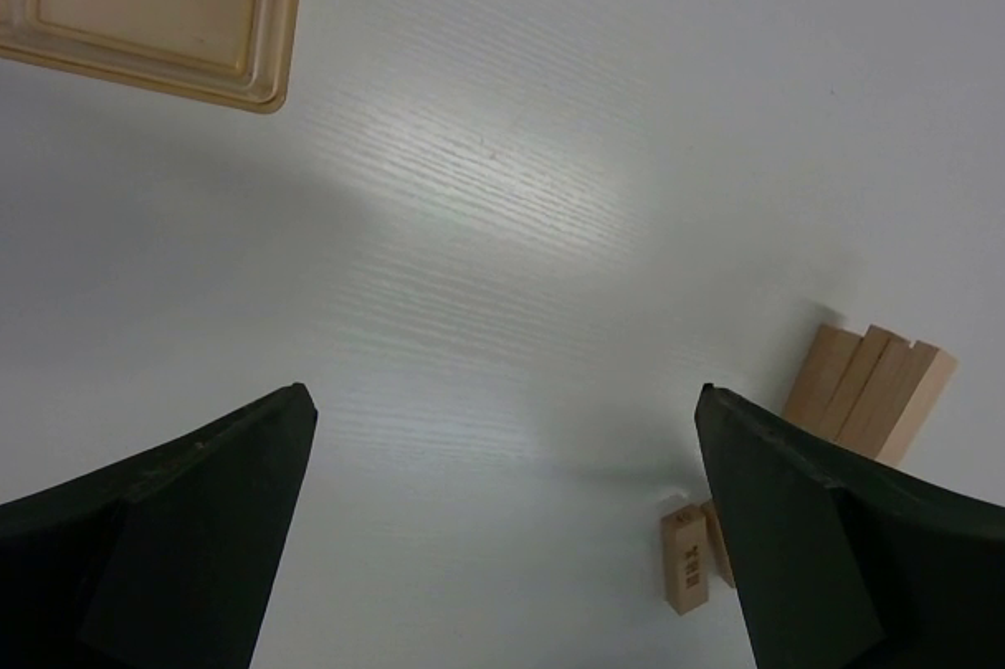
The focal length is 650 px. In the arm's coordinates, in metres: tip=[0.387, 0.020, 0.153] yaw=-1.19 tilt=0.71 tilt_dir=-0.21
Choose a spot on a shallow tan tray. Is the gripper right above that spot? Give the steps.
Shallow tan tray: at (177, 7)
Where the gripper would land: (364, 271)
Gap right in the image ≈ -0.056 m
Gap up in the image ≈ 0.099 m
Image right, in the arm's axes = (cos(yaw), sin(yaw)) = (cos(-1.19), sin(-1.19)) = (0.372, -0.928)
Image up, in the arm's axes = (-sin(yaw), cos(yaw)) = (0.928, 0.372)
Move = gap right * image right + gap up * image up = -0.056 * (0.372, -0.928) + 0.099 * (0.928, 0.372) = (0.071, 0.089) m
Goal = tip + move = (0.387, 0.020) + (0.071, 0.089) = (0.458, 0.109) m
Distance to move = sqrt(0.071^2 + 0.089^2) = 0.114 m
Lined up (within 0.02 m)? 0.114 >= 0.02, so no
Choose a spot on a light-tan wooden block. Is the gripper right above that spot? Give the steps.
Light-tan wooden block: at (683, 532)
Where the gripper would land: (364, 271)
Gap right in the image ≈ 0.182 m
Gap up in the image ≈ -0.185 m
Image right, in the arm's axes = (cos(yaw), sin(yaw)) = (cos(-1.19), sin(-1.19)) = (0.372, -0.928)
Image up, in the arm's axes = (-sin(yaw), cos(yaw)) = (0.928, 0.372)
Move = gap right * image right + gap up * image up = 0.182 * (0.372, -0.928) + (-0.185) * (0.928, 0.372) = (-0.104, -0.238) m
Goal = tip + move = (0.387, 0.020) + (-0.104, -0.238) = (0.283, -0.218) m
Distance to move = sqrt((-0.104)^2 + (-0.238)^2) = 0.260 m
Lined up (within 0.02 m)? 0.260 >= 0.02, so no
